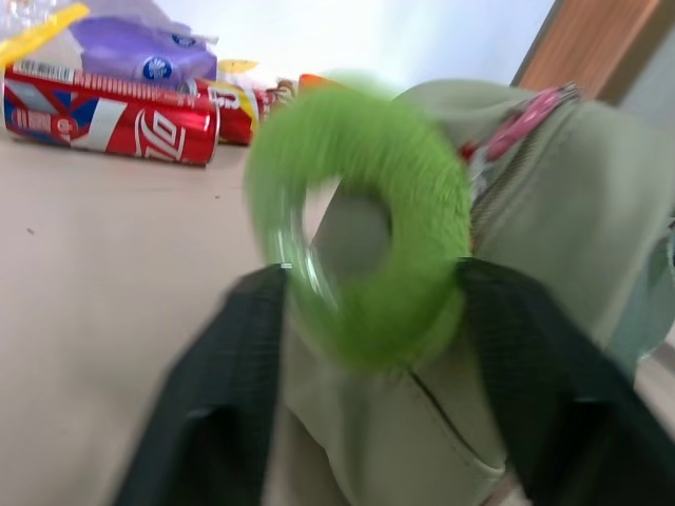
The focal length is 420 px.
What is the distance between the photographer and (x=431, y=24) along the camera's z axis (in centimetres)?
88.0

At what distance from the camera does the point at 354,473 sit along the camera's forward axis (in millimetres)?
140

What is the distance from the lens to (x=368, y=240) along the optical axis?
0.118 metres

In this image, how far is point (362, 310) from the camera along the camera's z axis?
11.0 centimetres

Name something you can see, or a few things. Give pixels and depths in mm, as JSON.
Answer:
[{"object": "green plush keychain", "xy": [365, 221], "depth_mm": 119}]

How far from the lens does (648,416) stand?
2.42 inches

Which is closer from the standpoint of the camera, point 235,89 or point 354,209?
point 354,209

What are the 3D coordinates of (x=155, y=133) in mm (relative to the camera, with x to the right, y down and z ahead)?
(-138, -90, 315)

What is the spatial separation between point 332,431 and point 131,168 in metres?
0.260

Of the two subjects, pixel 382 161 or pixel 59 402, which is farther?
pixel 59 402

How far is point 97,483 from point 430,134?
0.152 meters

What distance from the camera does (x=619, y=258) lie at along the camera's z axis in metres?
0.092

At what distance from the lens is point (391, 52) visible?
86.1 centimetres

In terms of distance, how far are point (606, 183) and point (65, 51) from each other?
402 mm

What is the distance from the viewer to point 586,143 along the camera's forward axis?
0.331 ft

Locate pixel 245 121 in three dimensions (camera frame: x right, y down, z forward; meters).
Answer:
(-0.089, -0.125, 0.400)

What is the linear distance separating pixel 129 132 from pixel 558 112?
297 mm

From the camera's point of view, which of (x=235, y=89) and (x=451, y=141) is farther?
(x=235, y=89)
